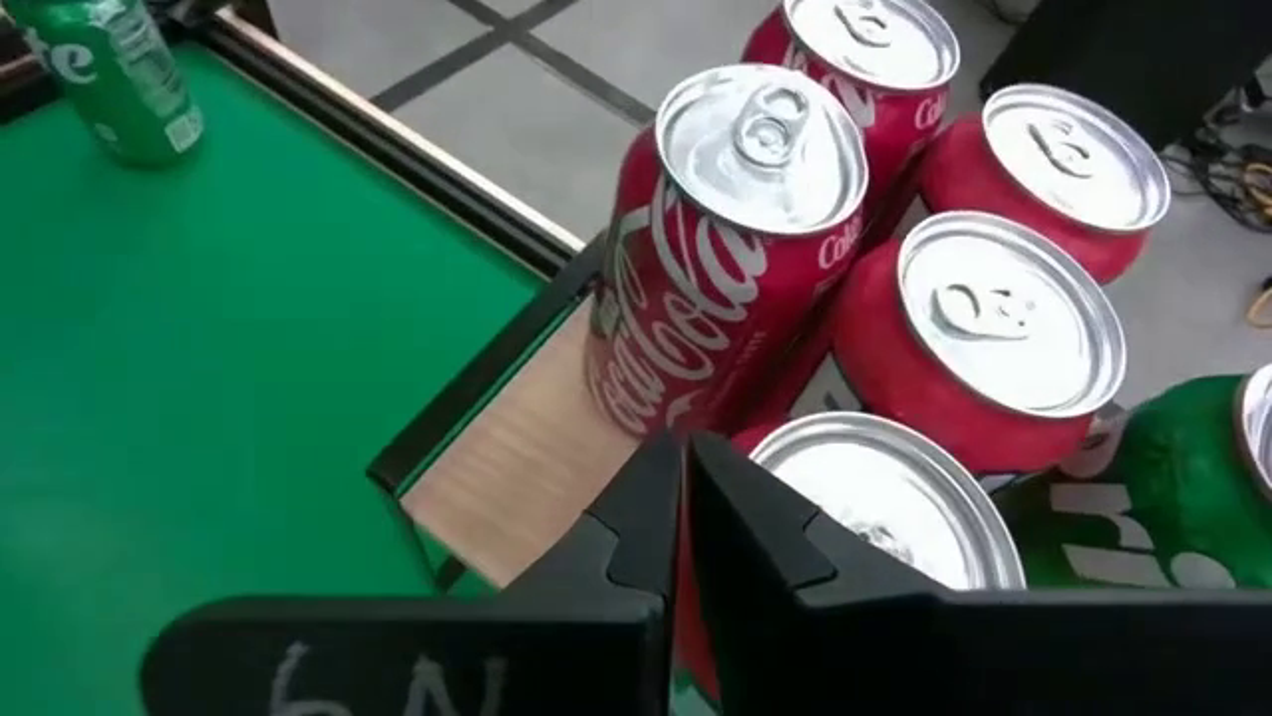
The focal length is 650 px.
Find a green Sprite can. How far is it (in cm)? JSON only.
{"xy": [94, 38], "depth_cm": 35.7}
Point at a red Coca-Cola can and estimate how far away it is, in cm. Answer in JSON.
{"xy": [871, 46], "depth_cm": 18.1}
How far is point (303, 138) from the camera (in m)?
0.474
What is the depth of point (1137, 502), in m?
0.149
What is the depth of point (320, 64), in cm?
167.0
